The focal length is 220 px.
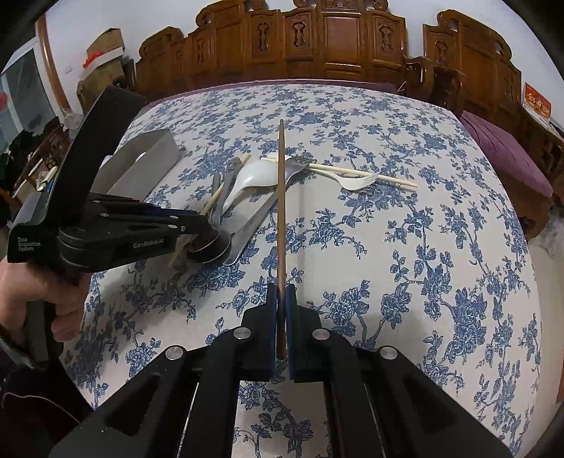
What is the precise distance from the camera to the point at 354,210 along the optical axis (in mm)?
211

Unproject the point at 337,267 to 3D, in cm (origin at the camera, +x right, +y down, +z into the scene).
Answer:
(4.7, 2.5, 17.6)

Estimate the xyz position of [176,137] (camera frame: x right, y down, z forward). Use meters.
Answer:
(-0.223, -0.216, 0.392)

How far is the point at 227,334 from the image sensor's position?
0.079m

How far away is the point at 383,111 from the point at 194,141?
38.8 centimetres

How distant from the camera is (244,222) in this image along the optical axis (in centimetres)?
21.8

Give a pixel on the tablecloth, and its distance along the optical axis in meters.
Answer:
[405,247], 0.178 meters

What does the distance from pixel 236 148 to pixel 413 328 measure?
0.323m

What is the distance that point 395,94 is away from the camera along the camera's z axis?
449 mm

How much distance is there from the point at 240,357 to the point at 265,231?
0.475 feet

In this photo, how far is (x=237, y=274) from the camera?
183mm

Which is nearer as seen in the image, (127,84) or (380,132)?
(380,132)

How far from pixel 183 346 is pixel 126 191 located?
21.8 centimetres

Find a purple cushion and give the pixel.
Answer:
(504, 152)

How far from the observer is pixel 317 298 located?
0.162 metres

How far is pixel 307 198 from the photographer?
227 millimetres

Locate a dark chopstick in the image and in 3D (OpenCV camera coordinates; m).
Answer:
(280, 211), at (0.000, -0.018, 0.149)

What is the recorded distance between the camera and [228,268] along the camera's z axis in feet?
0.615

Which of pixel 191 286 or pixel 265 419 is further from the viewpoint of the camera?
pixel 191 286

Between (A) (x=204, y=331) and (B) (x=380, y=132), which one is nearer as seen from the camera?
(A) (x=204, y=331)
